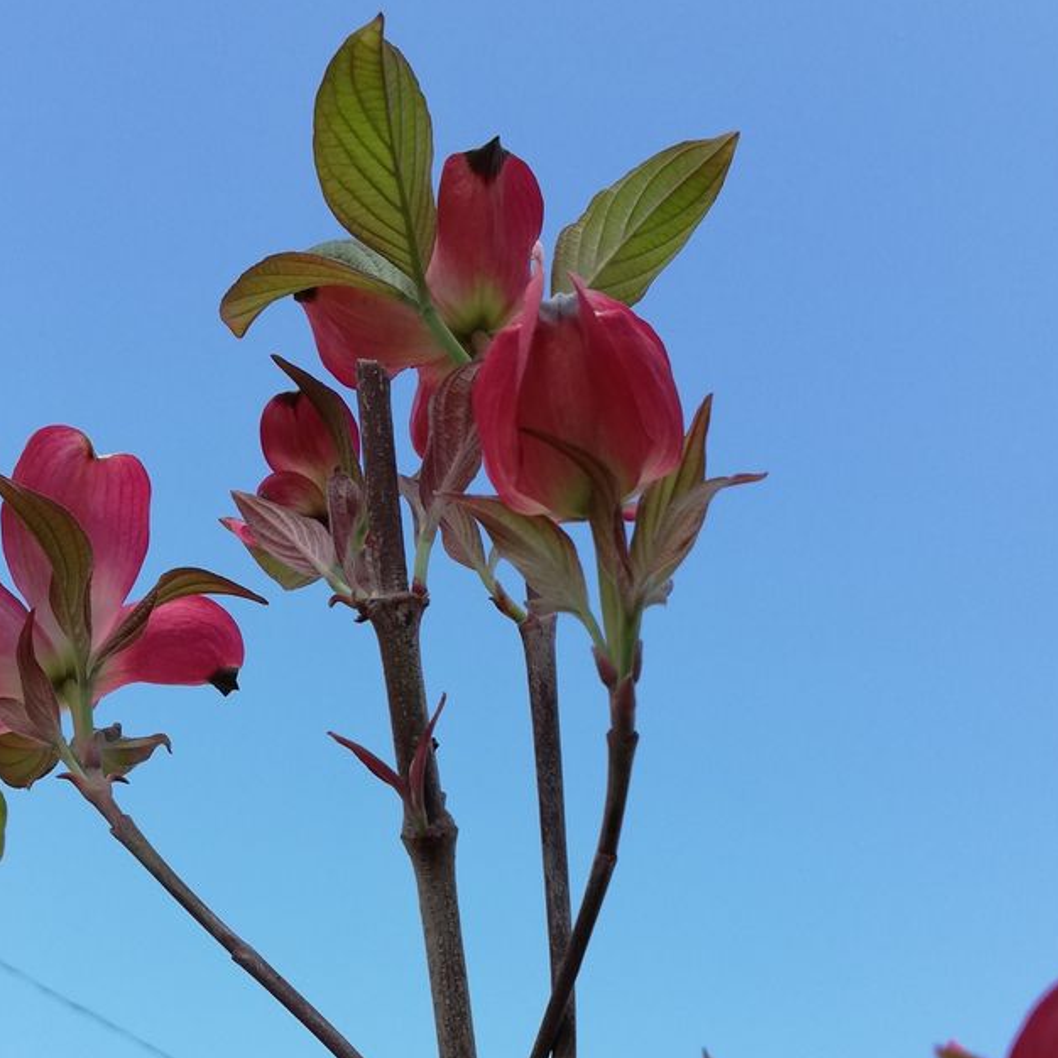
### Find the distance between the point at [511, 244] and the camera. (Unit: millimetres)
447mm

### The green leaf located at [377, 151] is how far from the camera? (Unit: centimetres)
43.2cm

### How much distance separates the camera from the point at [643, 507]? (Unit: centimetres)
35.8cm

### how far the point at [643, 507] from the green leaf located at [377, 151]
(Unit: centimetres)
11.0cm

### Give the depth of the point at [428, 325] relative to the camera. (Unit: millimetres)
452mm

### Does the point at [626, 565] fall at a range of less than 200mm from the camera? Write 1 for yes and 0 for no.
0

